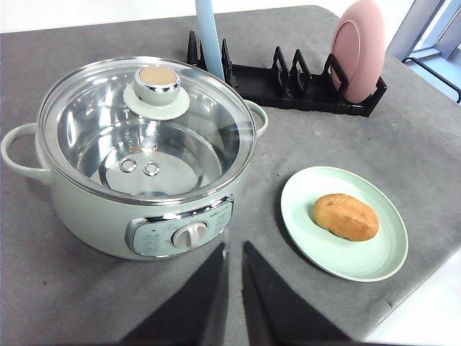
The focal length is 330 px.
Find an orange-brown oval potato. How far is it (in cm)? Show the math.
Location: (346, 217)
Opposite edges: (336, 235), (356, 198)
Size in the image = sqrt((356 - 336)^2 + (235 - 198)^2) = 42 px
True size ≈ 6.5 cm
Distance from the camera = focal length * true size / size in the image = 330 * 6.5 / 42 = 51.1 cm
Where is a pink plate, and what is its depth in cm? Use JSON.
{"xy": [360, 47], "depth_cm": 61.3}
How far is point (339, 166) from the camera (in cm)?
62.0
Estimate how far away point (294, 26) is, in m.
0.991
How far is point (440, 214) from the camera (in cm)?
59.5
